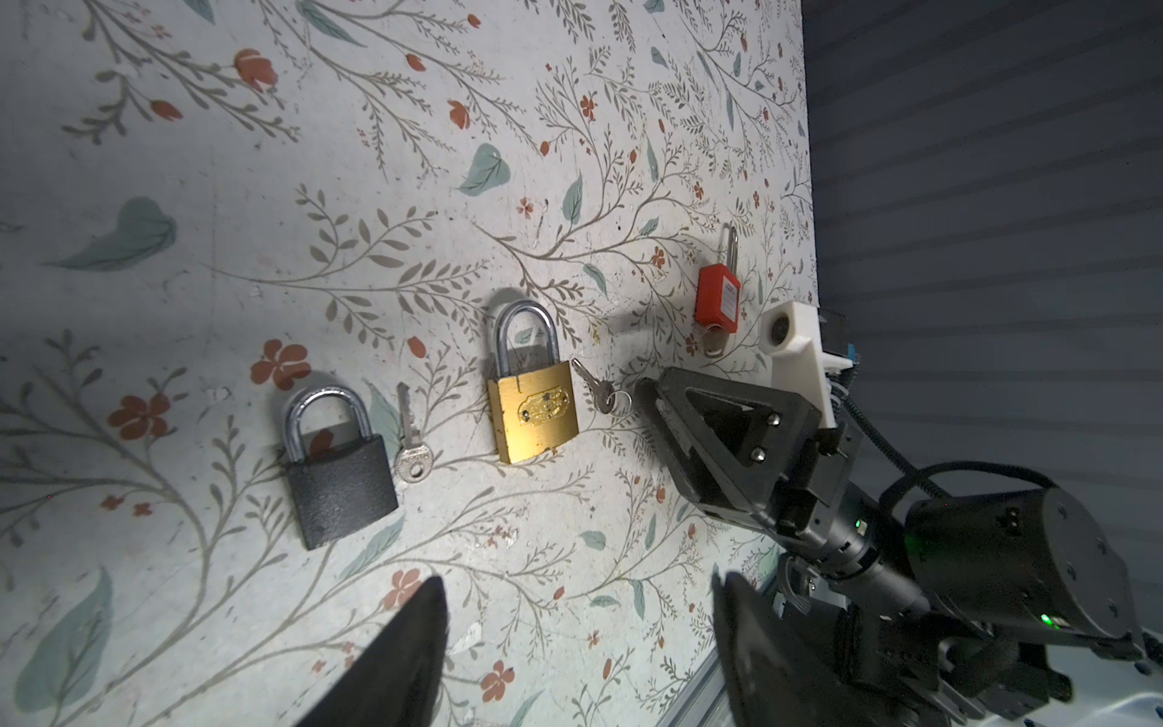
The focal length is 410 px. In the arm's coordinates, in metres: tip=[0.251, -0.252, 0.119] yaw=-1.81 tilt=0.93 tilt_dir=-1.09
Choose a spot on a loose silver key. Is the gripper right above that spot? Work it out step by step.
Loose silver key: pixel (412, 456)
Where the gripper would land: (393, 513)
Error right in the picture ≈ 0.006 m
Error up in the picture ≈ 0.021 m
Picture right, in the arm's axes = (cos(yaw), sin(yaw)) = (cos(-1.81), sin(-1.81)) = (-0.237, -0.972)
Picture up, in the arm's axes = (-sin(yaw), cos(yaw)) = (0.972, -0.237)
Move = error right × picture right + error up × picture up = 0.006 × (-0.237, -0.972) + 0.021 × (0.972, -0.237) = (0.019, -0.011) m
New position = tip + move = (0.251, -0.252) + (0.019, -0.011) = (0.270, -0.263) m
Length of the move = √(0.019² + (-0.011)²) = 0.022 m
Lined up (within 0.02 m)? 0.022 ≥ 0.02, so no
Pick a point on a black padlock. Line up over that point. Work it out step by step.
Black padlock: pixel (339, 488)
Where the gripper would land: (393, 513)
Error right in the picture ≈ -0.024 m
Error up in the picture ≈ 0.014 m
Picture right, in the arm's axes = (cos(yaw), sin(yaw)) = (cos(-1.81), sin(-1.81)) = (-0.237, -0.972)
Picture up, in the arm's axes = (-sin(yaw), cos(yaw)) = (0.972, -0.237)
Move = error right × picture right + error up × picture up = -0.024 × (-0.237, -0.972) + 0.014 × (0.972, -0.237) = (0.019, 0.020) m
New position = tip + move = (0.251, -0.252) + (0.019, 0.020) = (0.270, -0.232) m
Length of the move = √(0.019² + 0.020²) = 0.028 m
Already lined up (within 0.02 m)? 0.028 ≥ 0.02, so no
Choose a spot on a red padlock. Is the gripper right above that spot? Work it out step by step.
Red padlock: pixel (718, 302)
Where the gripper would land: (393, 513)
Error right in the picture ≈ 0.241 m
Error up in the picture ≈ 0.117 m
Picture right, in the arm's axes = (cos(yaw), sin(yaw)) = (cos(-1.81), sin(-1.81)) = (-0.237, -0.972)
Picture up, in the arm's axes = (-sin(yaw), cos(yaw)) = (0.972, -0.237)
Move = error right × picture right + error up × picture up = 0.241 × (-0.237, -0.972) + 0.117 × (0.972, -0.237) = (0.057, -0.262) m
New position = tip + move = (0.251, -0.252) + (0.057, -0.262) = (0.308, -0.514) m
Length of the move = √(0.057² + (-0.262)²) = 0.268 m
Lined up (within 0.02 m)? 0.268 ≥ 0.02, so no
